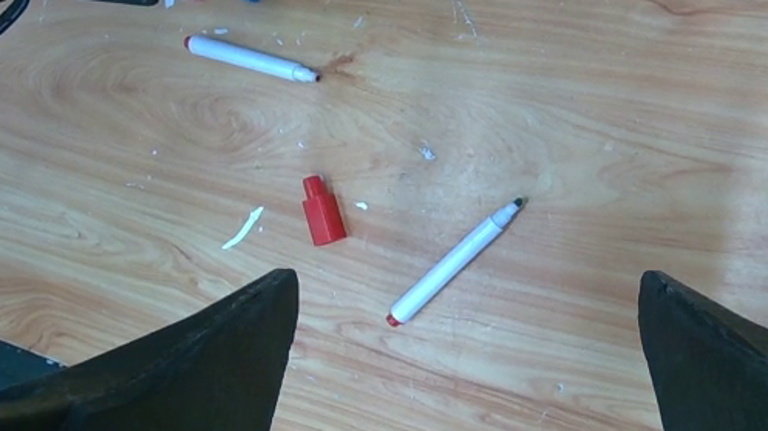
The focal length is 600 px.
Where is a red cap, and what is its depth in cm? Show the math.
Pixel: (322, 210)
Opposite edges: (312, 175), (331, 243)
Span in pixels = sqrt((331 - 312)**2 + (243 - 175)**2) = 71 px
Real span ~ 3.5 cm
Distance = focal length * real span / span in pixels = 600 * 3.5 / 71 = 29.6 cm
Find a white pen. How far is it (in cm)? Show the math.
Pixel: (455, 261)
Opposite edges: (388, 323), (522, 199)
Span in pixels = sqrt((522 - 388)**2 + (323 - 199)**2) = 183 px
Real span ~ 8.7 cm
Distance = focal length * real span / span in pixels = 600 * 8.7 / 183 = 28.5 cm
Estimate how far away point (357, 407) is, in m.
0.300
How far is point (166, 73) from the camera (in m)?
0.332
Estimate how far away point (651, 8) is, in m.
0.254
